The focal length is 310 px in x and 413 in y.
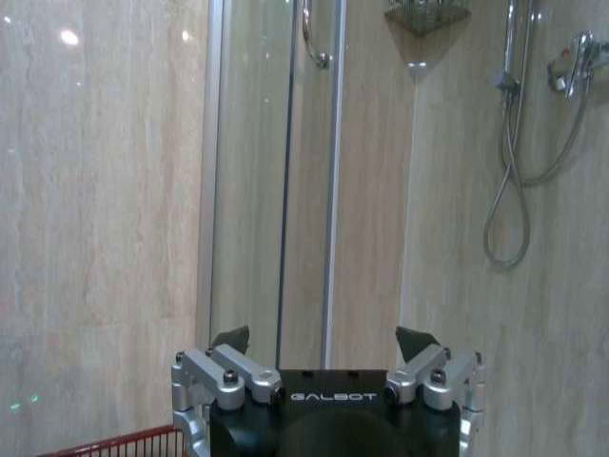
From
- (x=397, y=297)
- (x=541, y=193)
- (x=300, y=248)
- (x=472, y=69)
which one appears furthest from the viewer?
(x=397, y=297)

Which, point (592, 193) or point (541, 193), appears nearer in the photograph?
point (592, 193)

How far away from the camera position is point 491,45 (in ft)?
3.481

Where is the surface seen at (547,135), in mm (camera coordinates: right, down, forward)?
(726, -214, 918)

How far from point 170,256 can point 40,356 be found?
0.302 m

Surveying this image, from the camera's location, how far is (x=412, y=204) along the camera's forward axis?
1.302 metres

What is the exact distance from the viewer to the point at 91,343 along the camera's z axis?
28.28 inches

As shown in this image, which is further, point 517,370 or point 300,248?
point 517,370

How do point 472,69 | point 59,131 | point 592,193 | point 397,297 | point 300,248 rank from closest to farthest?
point 300,248 < point 59,131 < point 592,193 < point 472,69 < point 397,297

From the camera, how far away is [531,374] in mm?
932

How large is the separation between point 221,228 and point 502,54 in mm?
998

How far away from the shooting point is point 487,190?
1055mm

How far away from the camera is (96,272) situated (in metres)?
0.715

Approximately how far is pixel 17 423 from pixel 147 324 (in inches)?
10.69

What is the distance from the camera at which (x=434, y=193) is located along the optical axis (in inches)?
48.02

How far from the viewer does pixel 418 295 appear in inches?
49.74

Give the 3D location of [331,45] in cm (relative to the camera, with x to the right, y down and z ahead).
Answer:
(4.3, -22.4, 49.6)

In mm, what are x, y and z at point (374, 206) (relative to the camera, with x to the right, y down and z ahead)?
(274, -76, 1220)

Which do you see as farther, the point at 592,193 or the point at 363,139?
the point at 363,139

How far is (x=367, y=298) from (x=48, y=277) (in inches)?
38.86

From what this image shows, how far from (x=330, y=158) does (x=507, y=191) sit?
0.807m

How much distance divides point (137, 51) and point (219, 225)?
0.362 meters

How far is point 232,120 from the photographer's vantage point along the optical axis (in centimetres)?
82.1
